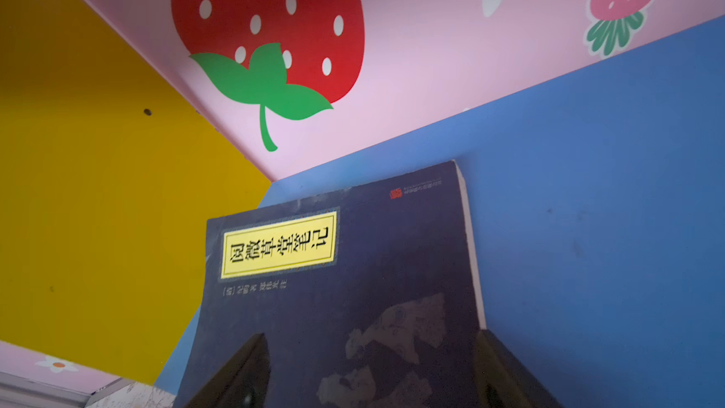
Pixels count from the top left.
Question: Stitching this image onto the left end of a panorama, would the blue board at (618, 165) sit nearer the stitch line than the far edge?
Answer: Yes

Question: Which answer, right or left, is the true side of the gripper where the yellow label at (296, 243) sits in the camera view?
Answer: Left

Question: Suppose another picture is butted against this photo's left edge. Is the blue board at (618, 165) nearer that shared border than the opposite edge?
Answer: No

